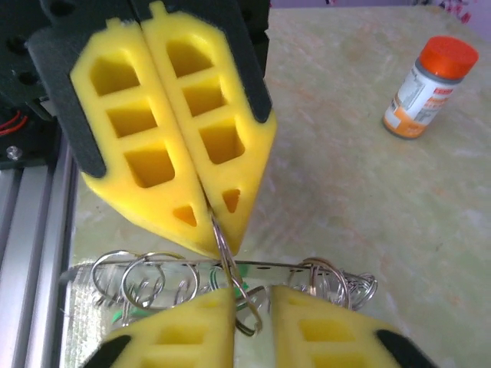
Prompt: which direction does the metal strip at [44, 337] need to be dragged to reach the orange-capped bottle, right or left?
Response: right

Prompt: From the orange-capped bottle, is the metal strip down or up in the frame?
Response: down

